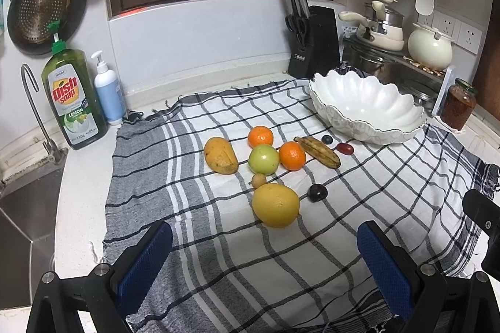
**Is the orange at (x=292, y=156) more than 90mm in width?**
no

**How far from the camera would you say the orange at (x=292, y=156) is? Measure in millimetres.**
I'd say 344mm.

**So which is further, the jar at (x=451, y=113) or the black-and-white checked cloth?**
The jar is farther.

